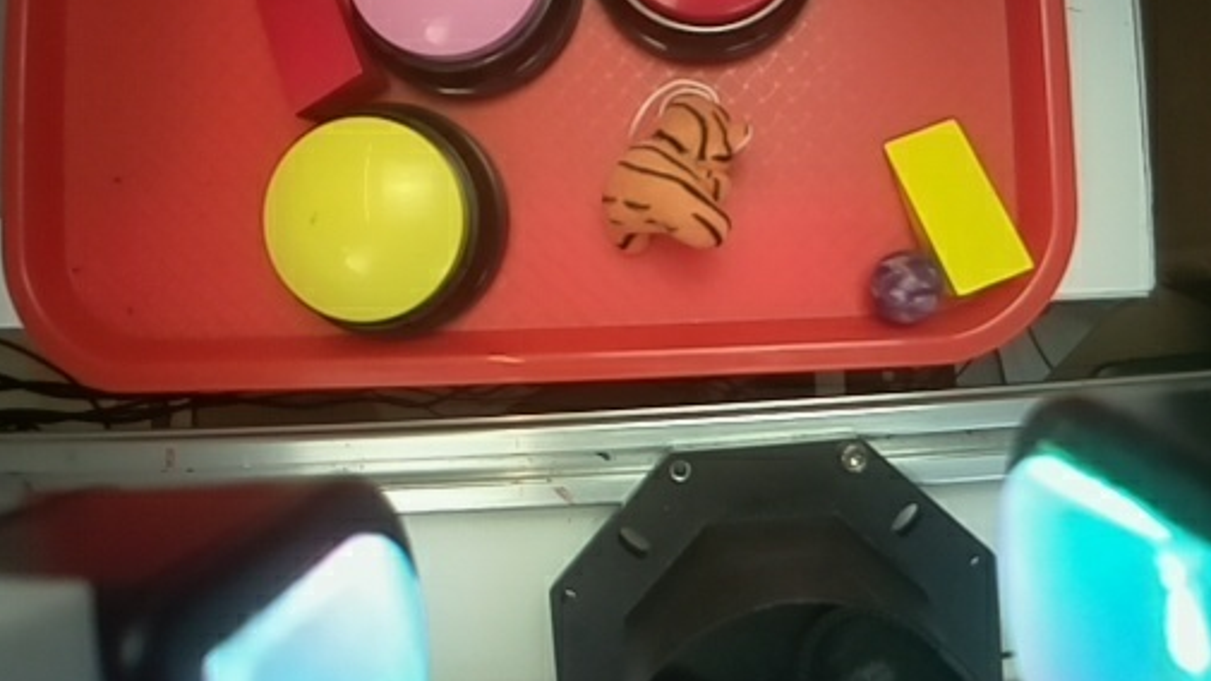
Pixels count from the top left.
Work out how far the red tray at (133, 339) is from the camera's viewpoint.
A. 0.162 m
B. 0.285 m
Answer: B.
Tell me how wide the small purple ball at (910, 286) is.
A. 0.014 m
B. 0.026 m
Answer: B.
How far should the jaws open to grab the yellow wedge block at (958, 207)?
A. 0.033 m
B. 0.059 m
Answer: A.
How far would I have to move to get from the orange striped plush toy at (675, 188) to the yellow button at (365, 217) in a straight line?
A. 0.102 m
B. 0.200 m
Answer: A.
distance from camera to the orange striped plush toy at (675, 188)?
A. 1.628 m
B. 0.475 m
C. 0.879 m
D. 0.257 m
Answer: D.
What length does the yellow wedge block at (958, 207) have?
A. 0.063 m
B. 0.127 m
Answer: A.
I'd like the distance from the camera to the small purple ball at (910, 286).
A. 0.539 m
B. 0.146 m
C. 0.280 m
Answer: C.
